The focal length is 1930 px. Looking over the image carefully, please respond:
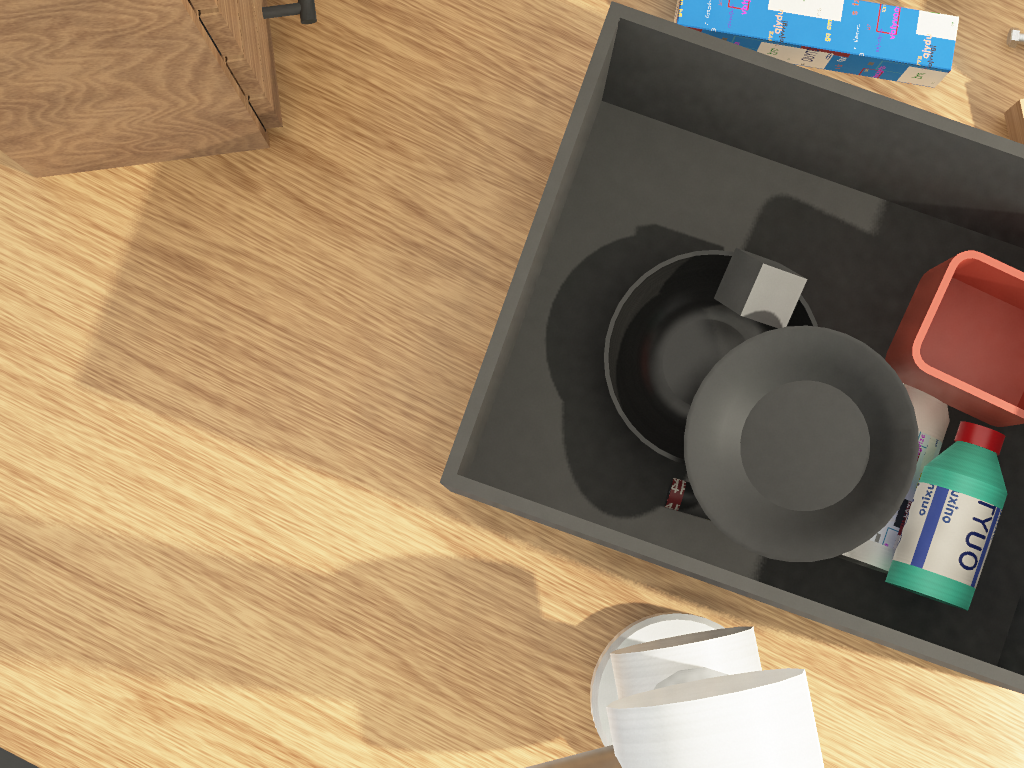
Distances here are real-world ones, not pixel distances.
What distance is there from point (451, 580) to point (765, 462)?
9.30 inches

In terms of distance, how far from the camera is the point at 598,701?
4.221ft

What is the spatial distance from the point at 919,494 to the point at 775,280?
16.8cm

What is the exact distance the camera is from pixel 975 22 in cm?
135.9

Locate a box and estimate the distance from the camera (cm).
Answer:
(834, 35), 130.5 cm

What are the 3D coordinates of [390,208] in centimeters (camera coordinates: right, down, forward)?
(-8.5, -12.2, 134.8)

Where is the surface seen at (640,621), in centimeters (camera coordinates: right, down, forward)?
(8.6, 16.0, 130.0)

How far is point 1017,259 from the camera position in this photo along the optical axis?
1343 millimetres

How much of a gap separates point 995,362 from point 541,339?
30.6 centimetres

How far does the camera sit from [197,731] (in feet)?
4.33

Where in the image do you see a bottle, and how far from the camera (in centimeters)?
(952, 519), 123.7 centimeters

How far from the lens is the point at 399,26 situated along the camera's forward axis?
4.455 feet

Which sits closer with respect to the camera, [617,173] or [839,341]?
[839,341]

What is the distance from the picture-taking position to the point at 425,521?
133.0 cm

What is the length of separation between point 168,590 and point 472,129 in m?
0.38

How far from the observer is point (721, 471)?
1.25 metres

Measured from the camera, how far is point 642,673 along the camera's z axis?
1133mm
